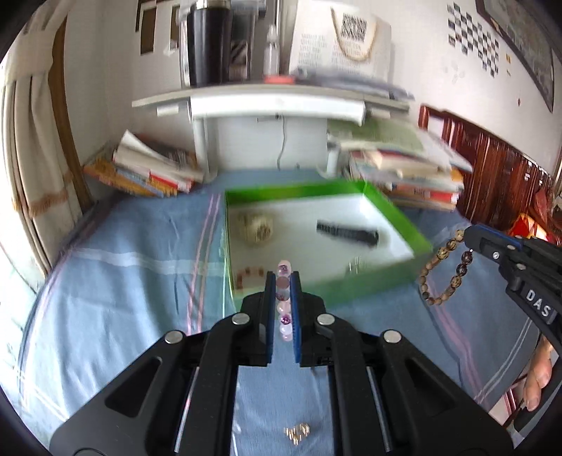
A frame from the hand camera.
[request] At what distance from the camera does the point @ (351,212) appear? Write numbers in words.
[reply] four hundred thirty-three millimetres
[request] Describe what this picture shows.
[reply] A black gripper reaches over a cloth-covered table holding a box of small items, with stacks of books and a white shelf behind it and strings of beads near the gripper.
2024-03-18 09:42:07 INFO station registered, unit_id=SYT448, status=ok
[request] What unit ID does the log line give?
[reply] The unit ID is SYT448.
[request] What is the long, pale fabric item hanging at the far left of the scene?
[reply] It is a curtain.
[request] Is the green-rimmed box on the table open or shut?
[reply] The box is open.
